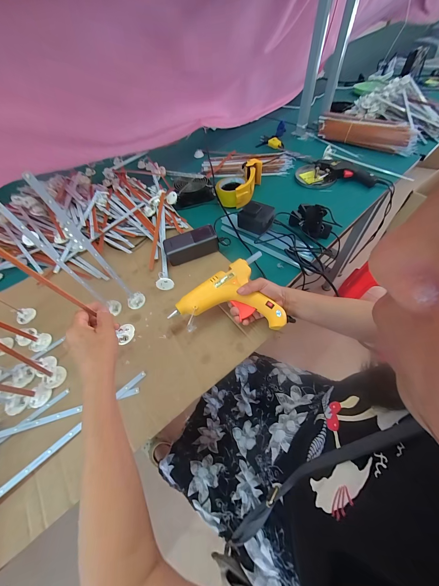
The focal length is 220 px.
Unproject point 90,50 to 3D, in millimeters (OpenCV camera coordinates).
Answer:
(-329, -620, 551)

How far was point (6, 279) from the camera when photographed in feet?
1.96

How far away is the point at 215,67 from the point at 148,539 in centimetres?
126.8

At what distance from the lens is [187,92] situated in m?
0.84

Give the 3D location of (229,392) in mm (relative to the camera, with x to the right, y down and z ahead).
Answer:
(29, 299, 649)

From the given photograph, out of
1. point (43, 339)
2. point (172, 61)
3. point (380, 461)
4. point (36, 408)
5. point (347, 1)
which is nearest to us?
point (380, 461)

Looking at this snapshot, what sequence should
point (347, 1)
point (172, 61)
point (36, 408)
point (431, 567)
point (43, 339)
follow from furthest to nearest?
point (347, 1) > point (172, 61) > point (43, 339) > point (36, 408) > point (431, 567)

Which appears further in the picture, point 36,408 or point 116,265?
point 116,265

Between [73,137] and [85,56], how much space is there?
256 millimetres

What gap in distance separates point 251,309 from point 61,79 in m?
0.81

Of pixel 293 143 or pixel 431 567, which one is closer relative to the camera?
pixel 431 567

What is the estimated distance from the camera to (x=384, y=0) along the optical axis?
155.1 cm

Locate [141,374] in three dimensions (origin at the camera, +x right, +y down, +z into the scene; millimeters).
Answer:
(-142, 147, 391)

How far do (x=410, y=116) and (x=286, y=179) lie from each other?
64.4cm

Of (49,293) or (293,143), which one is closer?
(49,293)

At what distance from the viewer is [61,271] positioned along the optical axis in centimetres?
56.1

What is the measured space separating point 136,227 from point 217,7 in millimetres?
682

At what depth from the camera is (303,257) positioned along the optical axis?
1.746 feet

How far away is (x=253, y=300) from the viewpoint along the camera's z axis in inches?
16.04

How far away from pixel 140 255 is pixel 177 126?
0.70m

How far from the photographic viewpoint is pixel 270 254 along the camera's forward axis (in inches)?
21.80

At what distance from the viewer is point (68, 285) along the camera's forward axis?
1.823 feet

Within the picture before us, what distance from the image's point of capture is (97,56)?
575 mm
